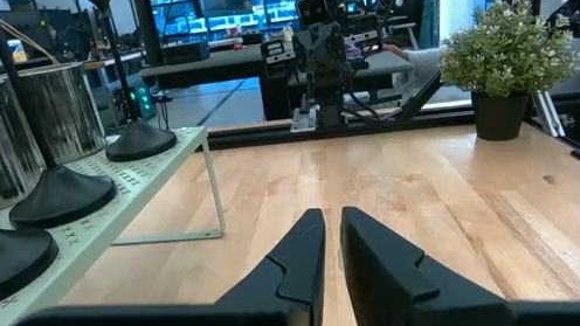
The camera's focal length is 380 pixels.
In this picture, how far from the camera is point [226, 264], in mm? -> 416mm.
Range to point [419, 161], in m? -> 0.598m.
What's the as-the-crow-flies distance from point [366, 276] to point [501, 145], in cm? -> 62.8cm.
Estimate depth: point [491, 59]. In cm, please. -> 56.1cm.
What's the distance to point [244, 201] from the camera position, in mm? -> 553mm.
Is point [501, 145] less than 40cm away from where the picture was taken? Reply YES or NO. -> NO.
